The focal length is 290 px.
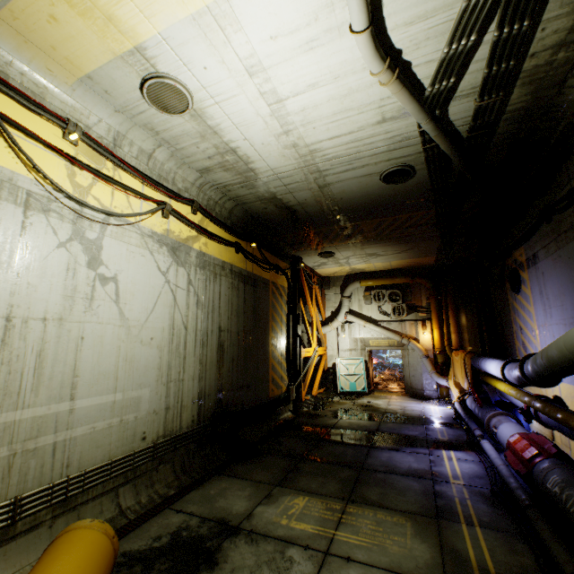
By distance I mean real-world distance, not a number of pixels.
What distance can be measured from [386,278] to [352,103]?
12.8 meters

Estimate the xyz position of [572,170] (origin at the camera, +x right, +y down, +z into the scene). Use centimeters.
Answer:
(555, -226, 557)

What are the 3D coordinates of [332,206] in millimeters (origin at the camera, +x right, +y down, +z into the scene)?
(1440, -2552, 9125)

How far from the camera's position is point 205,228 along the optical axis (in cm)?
798

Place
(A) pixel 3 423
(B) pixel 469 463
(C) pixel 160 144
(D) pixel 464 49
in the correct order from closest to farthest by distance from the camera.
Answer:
(A) pixel 3 423
(D) pixel 464 49
(C) pixel 160 144
(B) pixel 469 463

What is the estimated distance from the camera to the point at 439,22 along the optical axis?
388cm

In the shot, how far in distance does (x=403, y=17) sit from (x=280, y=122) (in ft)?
8.15

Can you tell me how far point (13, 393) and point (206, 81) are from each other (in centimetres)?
544

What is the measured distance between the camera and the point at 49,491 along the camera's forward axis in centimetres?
415

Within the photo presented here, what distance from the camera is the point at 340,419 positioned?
11.1 metres

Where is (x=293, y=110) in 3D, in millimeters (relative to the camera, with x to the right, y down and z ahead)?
(125, -3272, 5328)

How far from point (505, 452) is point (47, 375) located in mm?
9296

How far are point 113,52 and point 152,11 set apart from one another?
983 millimetres

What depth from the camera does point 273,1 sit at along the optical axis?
3.62 metres

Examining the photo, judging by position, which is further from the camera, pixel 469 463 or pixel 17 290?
pixel 469 463

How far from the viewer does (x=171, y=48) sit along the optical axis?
13.7 ft

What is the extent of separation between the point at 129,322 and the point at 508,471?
8.17m

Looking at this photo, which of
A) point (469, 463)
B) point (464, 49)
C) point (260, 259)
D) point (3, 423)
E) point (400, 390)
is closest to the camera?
point (3, 423)

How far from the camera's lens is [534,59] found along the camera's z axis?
440cm

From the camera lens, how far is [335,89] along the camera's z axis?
16.0ft

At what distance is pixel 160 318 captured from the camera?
627 cm

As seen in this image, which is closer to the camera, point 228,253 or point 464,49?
point 464,49
